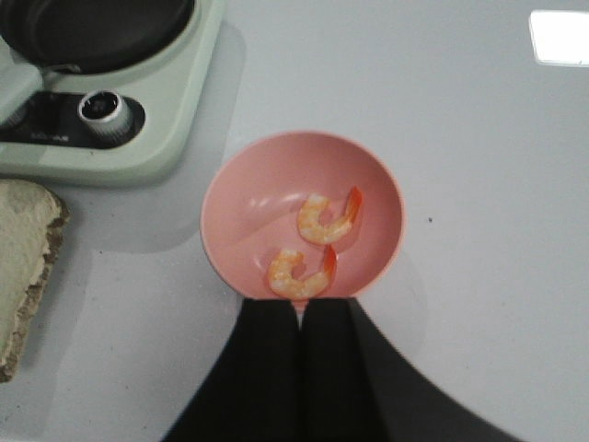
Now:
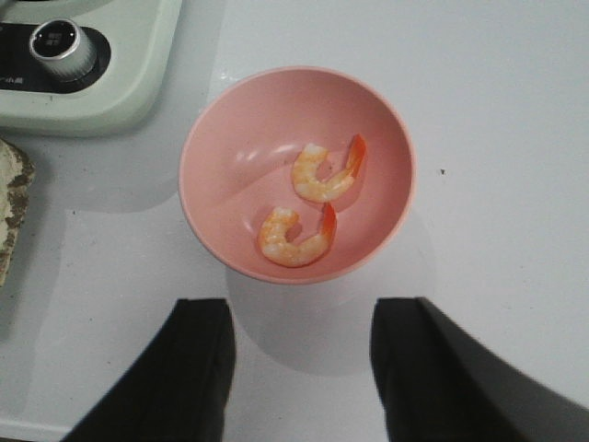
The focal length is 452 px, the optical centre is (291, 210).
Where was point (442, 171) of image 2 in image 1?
[430, 220]
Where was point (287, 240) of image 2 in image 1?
[293, 277]
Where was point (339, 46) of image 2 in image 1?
[338, 113]
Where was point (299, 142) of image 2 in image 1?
[304, 192]
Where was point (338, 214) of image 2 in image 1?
[338, 254]
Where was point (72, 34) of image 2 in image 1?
[114, 102]
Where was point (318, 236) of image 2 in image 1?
[321, 273]
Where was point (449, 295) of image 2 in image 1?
[438, 330]
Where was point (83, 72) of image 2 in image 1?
[121, 132]
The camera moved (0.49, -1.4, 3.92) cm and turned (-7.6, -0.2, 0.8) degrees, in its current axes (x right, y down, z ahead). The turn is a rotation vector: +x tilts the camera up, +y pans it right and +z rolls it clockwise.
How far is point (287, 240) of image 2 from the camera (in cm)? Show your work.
In image 1: (293, 277)
Lens distortion: small
Corrected for the turn = (293, 277) rotated by (7.6, 0.2, -0.8) degrees = (295, 217)
Parallax in y = 217 - 240 = -23 px
Pixels from centre = 217 - 210 = 7 px
Depth = (focal length * move down - pixels from centre * move ahead) / parallax = (452 * (-1.4) - 7 * 3.92) / (-23) = (-632.8 - 27.44) / (-23) = -660.24 / (-23) = 28.7 cm
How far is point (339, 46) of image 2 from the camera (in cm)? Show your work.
In image 1: (338, 113)
Lens distortion: small
Corrected for the turn = (338, 113) rotated by (7.6, 0.2, -0.8) degrees = (340, 47)
Parallax in x = 340 - 339 = 1 px, too small to triangulate
Estimated depth: about 35.7 cm
